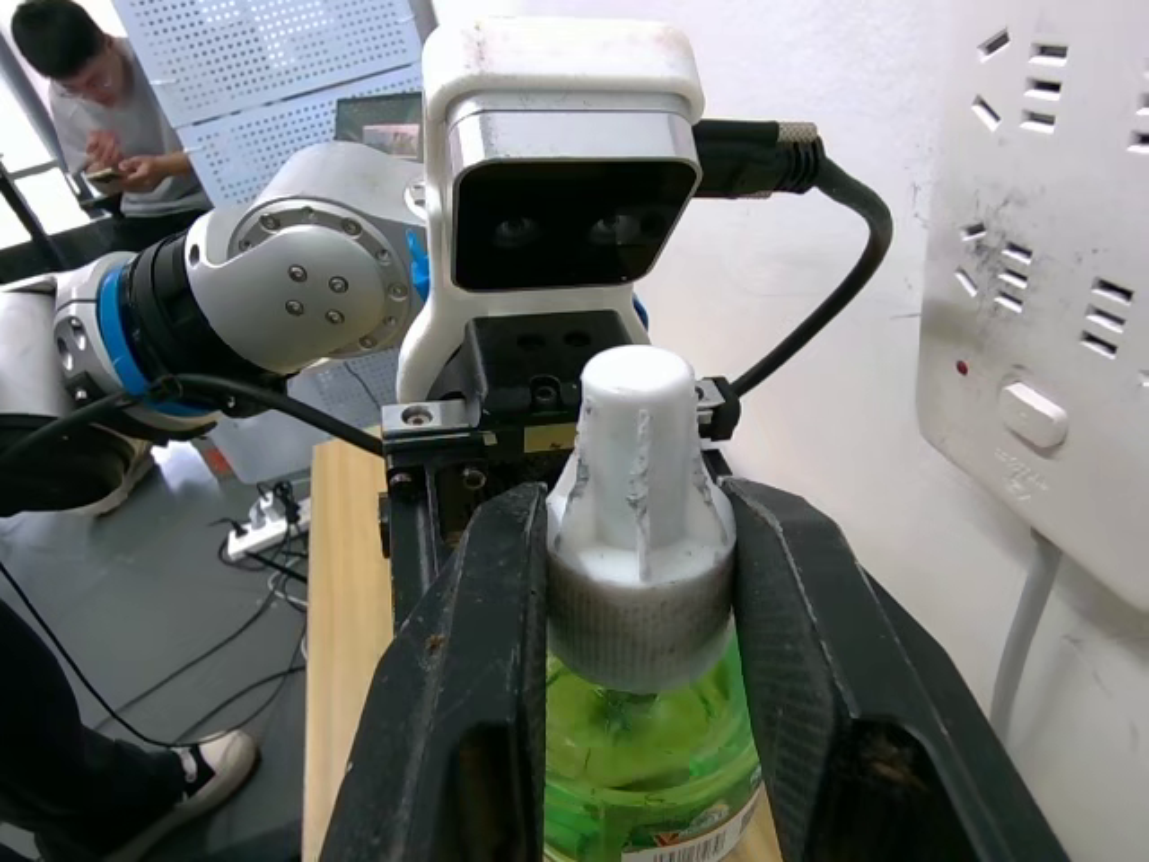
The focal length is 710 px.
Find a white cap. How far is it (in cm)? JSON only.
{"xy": [641, 457], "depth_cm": 8.1}
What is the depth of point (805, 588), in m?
0.069
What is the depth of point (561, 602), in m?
0.090
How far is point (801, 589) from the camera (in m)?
0.069
